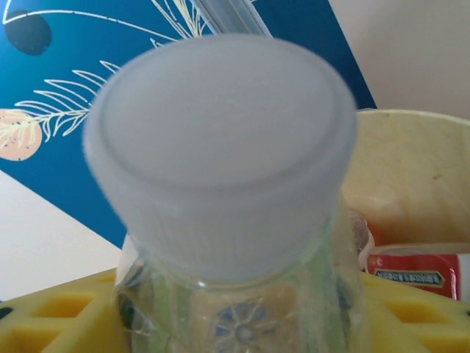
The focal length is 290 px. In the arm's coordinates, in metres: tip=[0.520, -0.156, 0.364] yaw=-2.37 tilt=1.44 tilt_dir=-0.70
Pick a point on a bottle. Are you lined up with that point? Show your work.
Bottle: at (221, 136)
Going straight down, the gripper lands at: (237, 279)
Offset right in the picture ~ 0.026 m (measured in the arm's xy plane; from this camera angle, the point appears left of the landing spot)
Offset up in the picture ~ 0.007 m
Picture right, in the arm's axes = (cos(yaw), sin(yaw)) = (cos(-2.37), sin(-2.37)) = (-0.717, -0.697)
Picture up, in the arm's axes = (-sin(yaw), cos(yaw)) = (0.697, -0.717)
Move = offset right * picture right + offset up * picture up = 0.026 * (-0.717, -0.697) + 0.007 * (0.697, -0.717) = (-0.014, -0.023) m
Target = tip + move = (0.520, -0.156) + (-0.014, -0.023) = (0.506, -0.179) m
Length of the move = sqrt((-0.014)**2 + (-0.023)**2) = 0.027 m
Lined up (within 0.02 m)? 0.027 >= 0.02, so no
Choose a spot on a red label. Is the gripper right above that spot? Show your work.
Red label: at (435, 273)
Going straight down, the gripper lands at: (237, 279)
Offset right in the picture ~ 0.055 m
Offset up in the picture ~ 0.041 m
Picture right, in the arm's axes = (cos(yaw), sin(yaw)) = (cos(-2.37), sin(-2.37)) = (-0.717, -0.697)
Picture up, in the arm's axes = (-sin(yaw), cos(yaw)) = (0.697, -0.717)
Move = offset right * picture right + offset up * picture up = 0.055 * (-0.717, -0.697) + 0.041 * (0.697, -0.717) = (-0.011, -0.068) m
Target = tip + move = (0.520, -0.156) + (-0.011, -0.068) = (0.509, -0.224) m
Length of the move = sqrt((-0.011)**2 + (-0.068)**2) = 0.069 m
Lined up (within 0.02 m)? 0.069 >= 0.02, so no
